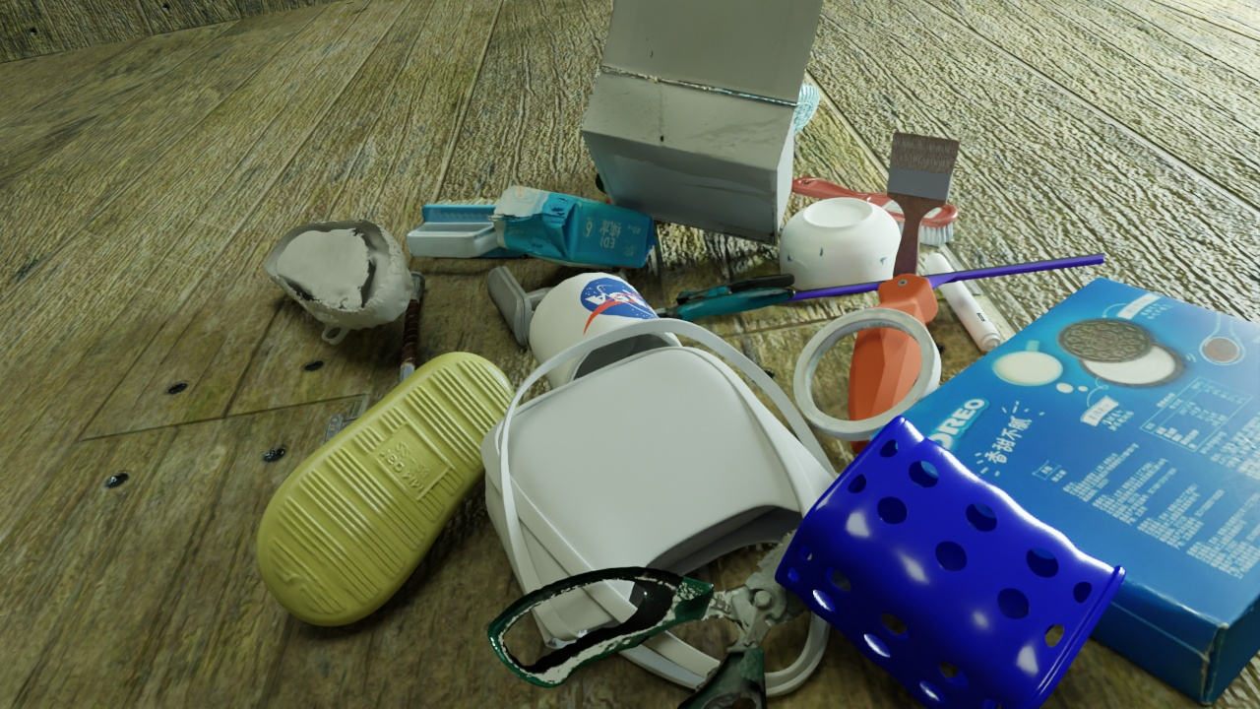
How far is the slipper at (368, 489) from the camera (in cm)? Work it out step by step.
Edges: (274, 598), (502, 372)
Actual span across the line of sight ~ 20.1 cm
Span in the image = sqrt((502 - 274)**2 + (598 - 372)**2) = 321 px
Focal length ~ 900 px
Distance from the camera = focal length * actual span / span in the image = 900 * 20.1 / 321 = 56.4 cm
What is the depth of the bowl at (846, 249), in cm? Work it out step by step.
Edges: (778, 243), (899, 243)
Actual span across the line of sight ~ 10.4 cm
Span in the image = 899 - 778 = 121 px
Distance from the camera = focal length * actual span / span in the image = 900 * 10.4 / 121 = 77.4 cm
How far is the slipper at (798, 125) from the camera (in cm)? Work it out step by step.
Edges: (604, 192), (820, 101)
Actual span across the line of sight ~ 25.6 cm
Span in the image = sqrt((820 - 604)**2 + (192 - 101)**2) = 234 px
Distance from the camera = focal length * actual span / span in the image = 900 * 25.6 / 234 = 98.5 cm
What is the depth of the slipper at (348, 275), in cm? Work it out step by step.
Edges: (305, 224), (388, 322)
Actual span across the line of sight ~ 11.7 cm
Span in the image = sqrt((388 - 305)**2 + (322 - 224)**2) = 128 px
Distance from the camera = focal length * actual span / span in the image = 900 * 11.7 / 128 = 82.3 cm
